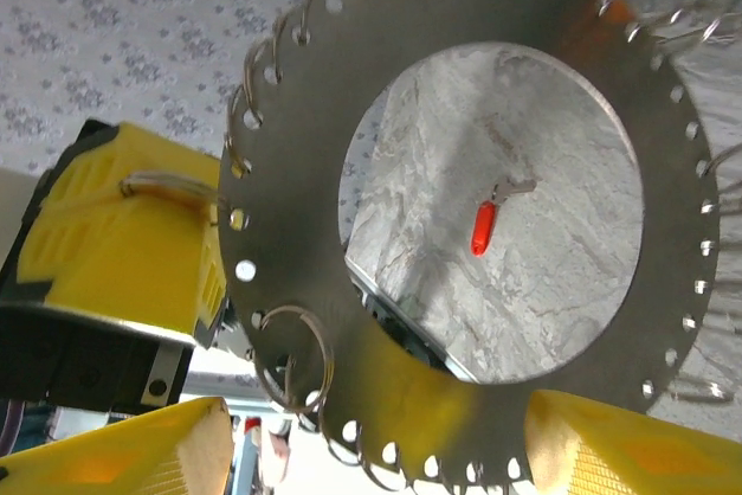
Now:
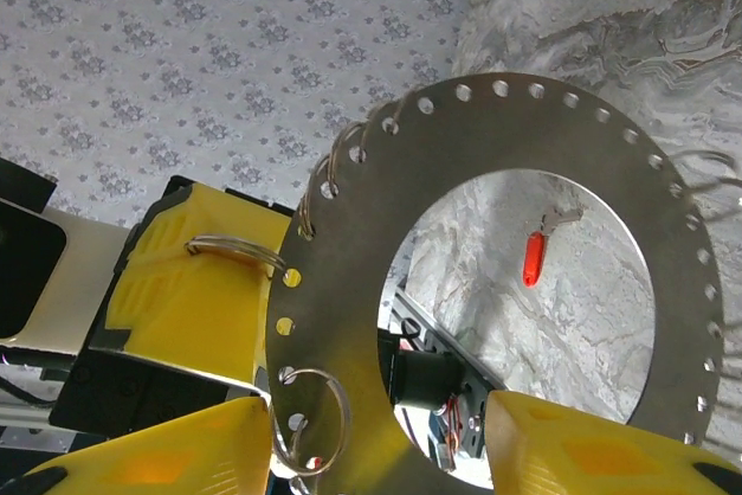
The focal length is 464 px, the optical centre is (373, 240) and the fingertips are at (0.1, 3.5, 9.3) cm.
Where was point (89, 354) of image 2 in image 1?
out of view
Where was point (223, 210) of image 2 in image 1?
[157, 150]
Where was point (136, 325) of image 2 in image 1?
[58, 276]
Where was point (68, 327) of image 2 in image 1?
out of view
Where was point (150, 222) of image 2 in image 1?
[66, 166]
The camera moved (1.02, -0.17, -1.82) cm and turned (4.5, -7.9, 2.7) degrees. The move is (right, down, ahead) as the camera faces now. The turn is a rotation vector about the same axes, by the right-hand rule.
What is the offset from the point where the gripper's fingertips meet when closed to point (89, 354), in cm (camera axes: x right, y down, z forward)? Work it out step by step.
Same point in image 1: out of view, so can't triangulate
Depth by eye: about 15.4 cm
Right of the camera = (x - centre x) * depth / focal length = (89 - 373) * 15.4 / 464 = -9.4 cm
Down from the camera = (y - centre y) * depth / focal length = (354 - 240) * 15.4 / 464 = 3.8 cm
Offset = (right, down, depth) - fingertips = (-9.4, 3.8, 15.4) - (0.1, 3.5, 9.3) = (-9.5, 0.3, 6.1) cm
Would the fingertips close on that exact spot? no
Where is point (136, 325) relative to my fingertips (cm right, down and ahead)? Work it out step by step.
Same point in image 1: (58, 276)
Lens distortion: small
With the camera's turn undone = (58, 276) rotated by (-4.5, 7.9, -2.7) degrees = (144, 321)
Disparity in x = 144 - 136 = 8 px, too small to triangulate
Depth by eye: about 11.8 cm
Right of the camera = (x - centre x) * depth / focal length = (136 - 373) * 11.8 / 464 = -6.0 cm
Down from the camera = (y - centre y) * depth / focal length = (325 - 240) * 11.8 / 464 = 2.2 cm
Offset = (right, down, depth) - fingertips = (-6.0, 2.2, 11.8) - (0.1, 3.5, 9.3) = (-6.1, -1.3, 2.5) cm
Would the fingertips close on that exact spot? no
